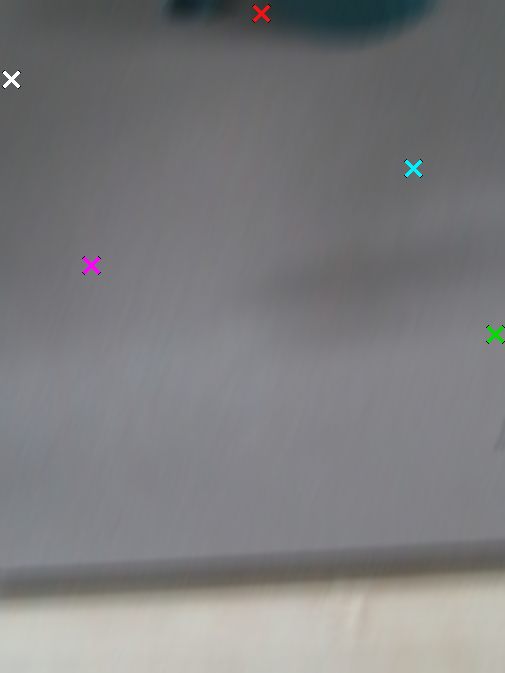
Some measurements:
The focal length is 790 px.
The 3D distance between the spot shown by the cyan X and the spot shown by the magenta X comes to 0.120m.
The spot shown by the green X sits 0.264m from the camera.
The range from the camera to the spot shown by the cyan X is 0.263m.
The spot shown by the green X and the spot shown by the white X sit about 0.198m from each other.
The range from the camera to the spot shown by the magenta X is 0.289m.
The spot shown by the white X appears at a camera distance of 0.288m.
